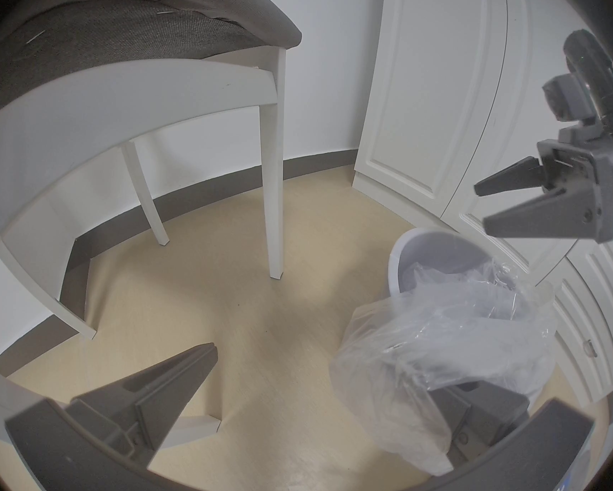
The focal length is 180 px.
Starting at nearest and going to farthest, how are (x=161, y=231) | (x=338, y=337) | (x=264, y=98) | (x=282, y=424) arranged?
(x=264, y=98) < (x=282, y=424) < (x=338, y=337) < (x=161, y=231)

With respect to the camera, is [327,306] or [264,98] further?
[327,306]

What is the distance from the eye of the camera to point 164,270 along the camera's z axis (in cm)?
40.4

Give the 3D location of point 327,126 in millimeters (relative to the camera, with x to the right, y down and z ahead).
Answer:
(101, -553, 777)

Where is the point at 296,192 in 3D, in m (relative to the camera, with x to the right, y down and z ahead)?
(-0.039, -0.218, 0.742)

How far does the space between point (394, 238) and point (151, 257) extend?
2.509 feet

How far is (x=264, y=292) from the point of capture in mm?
400

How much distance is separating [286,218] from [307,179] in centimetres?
33.1

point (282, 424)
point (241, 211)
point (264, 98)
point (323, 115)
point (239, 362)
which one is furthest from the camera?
point (323, 115)

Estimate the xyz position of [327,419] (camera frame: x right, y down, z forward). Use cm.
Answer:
(3.9, 28.8, 23.0)

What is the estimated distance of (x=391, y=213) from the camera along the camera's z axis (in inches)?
27.77

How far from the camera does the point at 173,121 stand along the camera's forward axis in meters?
0.074

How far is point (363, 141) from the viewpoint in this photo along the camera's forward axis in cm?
66.6

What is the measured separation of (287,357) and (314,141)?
842 mm

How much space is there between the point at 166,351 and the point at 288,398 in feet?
0.833

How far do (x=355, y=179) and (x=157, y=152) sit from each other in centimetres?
75.8

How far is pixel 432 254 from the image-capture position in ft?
0.789

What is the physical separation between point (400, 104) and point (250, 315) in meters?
0.761

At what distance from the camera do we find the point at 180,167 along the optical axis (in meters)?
0.493

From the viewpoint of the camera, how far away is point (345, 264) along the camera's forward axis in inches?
19.18

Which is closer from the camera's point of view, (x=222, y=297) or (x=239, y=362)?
(x=239, y=362)

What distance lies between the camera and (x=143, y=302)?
1.084 feet

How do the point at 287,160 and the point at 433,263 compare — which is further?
the point at 287,160
